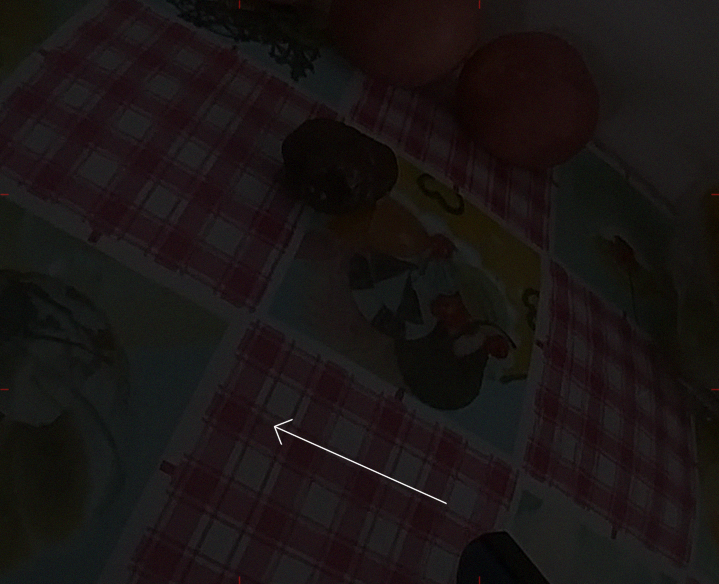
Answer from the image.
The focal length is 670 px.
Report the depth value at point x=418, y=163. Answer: about 31.5 centimetres
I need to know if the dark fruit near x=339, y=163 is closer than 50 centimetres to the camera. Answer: yes
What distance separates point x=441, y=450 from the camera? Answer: about 24.3 centimetres
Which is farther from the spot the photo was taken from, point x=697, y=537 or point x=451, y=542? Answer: point x=697, y=537
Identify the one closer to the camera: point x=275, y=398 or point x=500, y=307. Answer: point x=275, y=398
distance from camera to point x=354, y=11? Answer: about 31.1 centimetres
